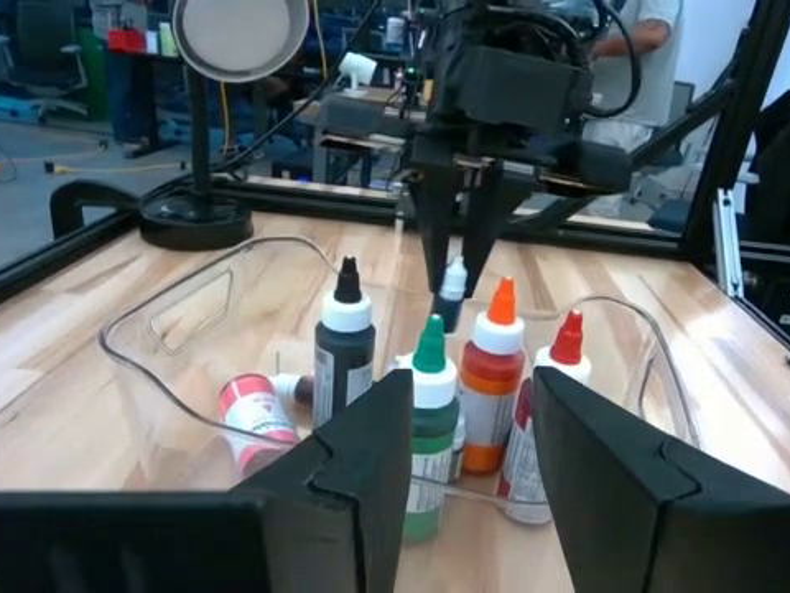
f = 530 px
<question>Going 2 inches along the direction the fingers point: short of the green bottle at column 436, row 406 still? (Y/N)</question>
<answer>Y</answer>
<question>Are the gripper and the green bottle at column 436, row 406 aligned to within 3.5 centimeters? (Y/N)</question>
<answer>N</answer>
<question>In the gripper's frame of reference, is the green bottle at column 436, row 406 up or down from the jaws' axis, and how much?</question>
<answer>2.9 inches down</answer>
